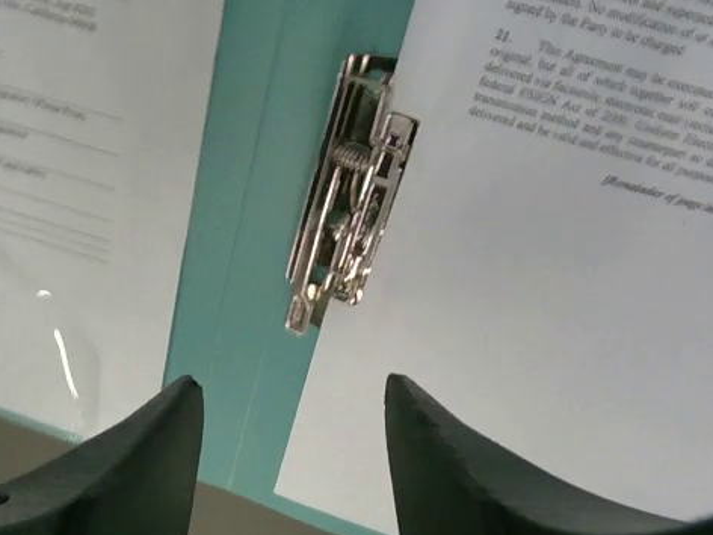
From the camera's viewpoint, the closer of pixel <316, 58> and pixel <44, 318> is pixel <316, 58>.
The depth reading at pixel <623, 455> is 0.235 metres.
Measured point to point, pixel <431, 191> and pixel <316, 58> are 0.057 metres apart.
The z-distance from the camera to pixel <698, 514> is 0.241 metres.
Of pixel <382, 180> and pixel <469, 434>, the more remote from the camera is pixel <382, 180>.
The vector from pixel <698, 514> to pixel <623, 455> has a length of 0.042 metres.
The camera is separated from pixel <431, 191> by 0.204 metres.
